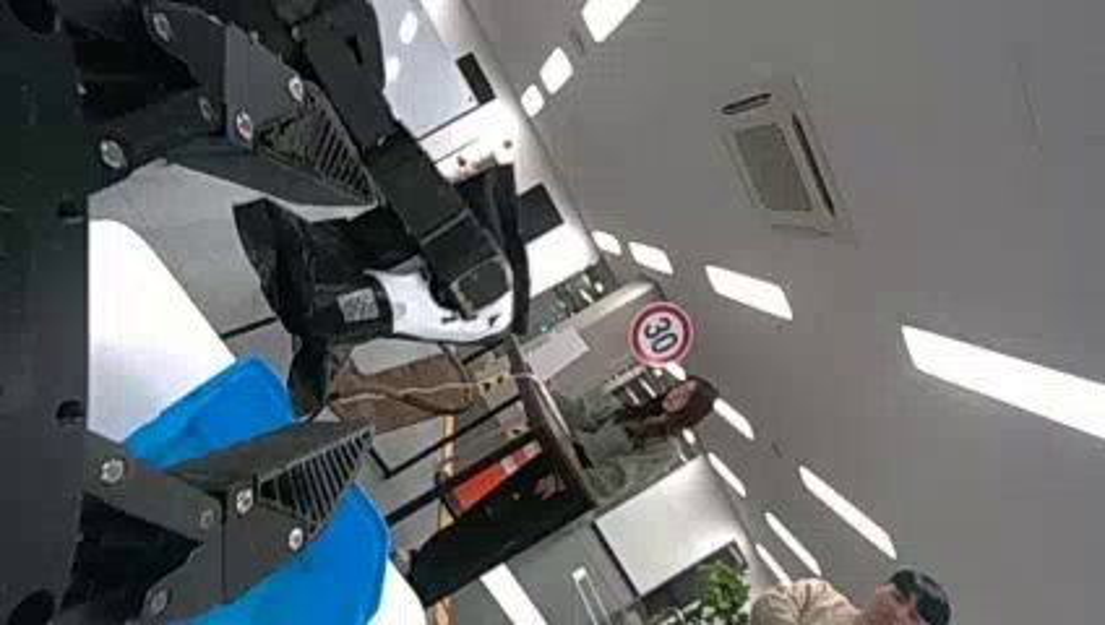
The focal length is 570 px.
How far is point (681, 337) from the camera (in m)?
3.971
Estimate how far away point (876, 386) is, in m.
3.390
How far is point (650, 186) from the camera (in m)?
4.885
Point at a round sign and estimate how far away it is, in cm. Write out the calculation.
Location: (660, 332)
Edges: (629, 334), (691, 334)
Apparent span = 691 - 629 = 62 px
Physical span ≈ 43.7 cm
Distance = focal length * physical span / apparent span = 570 * 43.7 / 62 = 401.8 cm
